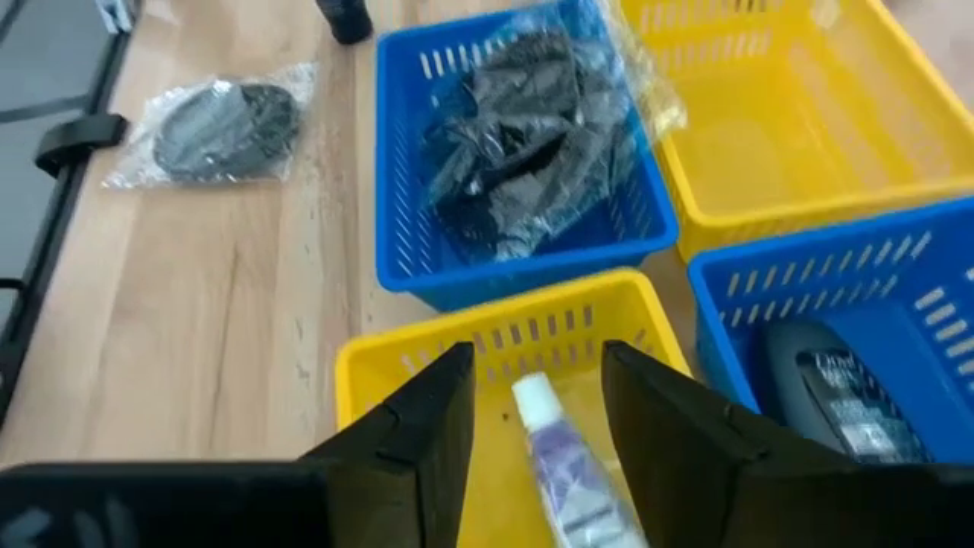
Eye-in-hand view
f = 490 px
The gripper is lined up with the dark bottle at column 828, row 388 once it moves 10.6 centimetres to the right and 4.0 centimetres down.
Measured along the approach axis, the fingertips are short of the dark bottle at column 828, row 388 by 4.7 centimetres.
